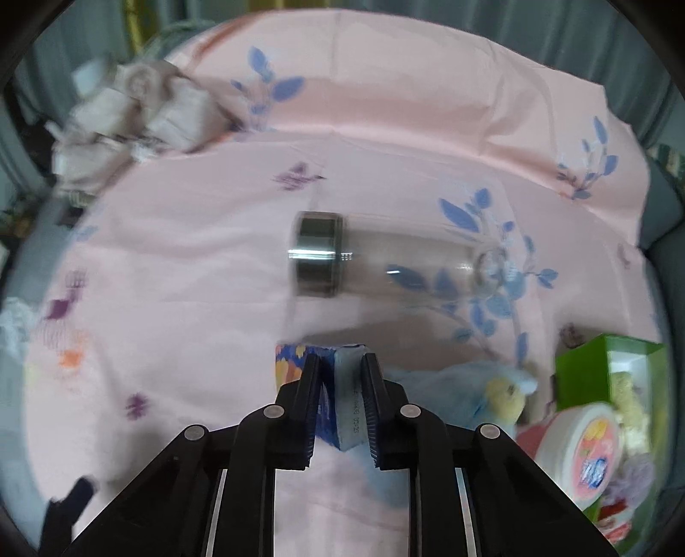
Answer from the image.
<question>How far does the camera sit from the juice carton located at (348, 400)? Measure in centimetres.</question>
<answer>11.0 cm</answer>
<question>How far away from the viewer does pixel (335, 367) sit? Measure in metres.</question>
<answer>0.110 m</answer>
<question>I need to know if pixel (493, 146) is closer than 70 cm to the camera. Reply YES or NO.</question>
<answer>YES</answer>
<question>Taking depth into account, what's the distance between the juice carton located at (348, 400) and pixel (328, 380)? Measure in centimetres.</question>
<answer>1.3 cm</answer>
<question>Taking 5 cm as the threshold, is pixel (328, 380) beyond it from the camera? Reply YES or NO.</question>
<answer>YES</answer>
